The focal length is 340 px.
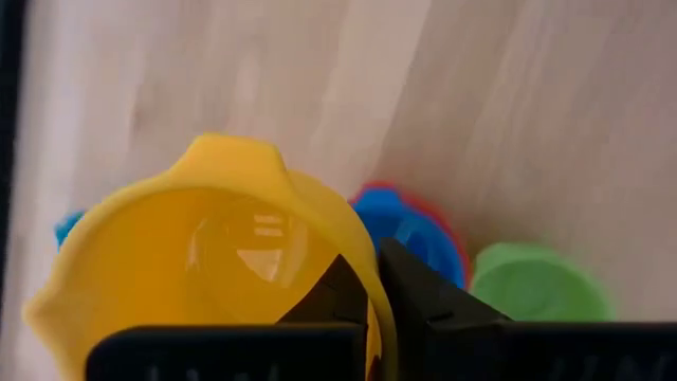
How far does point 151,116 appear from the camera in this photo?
0.26 meters

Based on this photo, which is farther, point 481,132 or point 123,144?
point 123,144

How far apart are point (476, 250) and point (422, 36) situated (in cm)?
13.4

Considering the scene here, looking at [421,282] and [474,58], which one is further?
[474,58]

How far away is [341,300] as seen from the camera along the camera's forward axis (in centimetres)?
6.4

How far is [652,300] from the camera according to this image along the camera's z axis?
7.60 inches

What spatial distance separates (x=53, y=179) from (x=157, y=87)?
0.13 meters

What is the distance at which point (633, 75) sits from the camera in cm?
17.9

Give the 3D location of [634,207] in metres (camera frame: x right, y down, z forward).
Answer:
(0.163, 0.008, 0.188)

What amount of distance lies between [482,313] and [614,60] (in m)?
0.19

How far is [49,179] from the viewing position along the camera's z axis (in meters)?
0.29

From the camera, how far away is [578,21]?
181 mm

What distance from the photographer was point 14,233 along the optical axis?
0.31 m

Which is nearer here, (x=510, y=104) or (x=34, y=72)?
(x=510, y=104)

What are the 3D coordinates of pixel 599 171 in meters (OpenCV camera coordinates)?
(0.144, -0.012, 0.190)

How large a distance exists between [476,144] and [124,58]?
0.26 m

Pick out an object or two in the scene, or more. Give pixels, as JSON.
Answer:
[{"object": "blue cup", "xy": [417, 238]}, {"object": "yellow cup", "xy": [212, 264]}]

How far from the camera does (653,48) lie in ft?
0.57
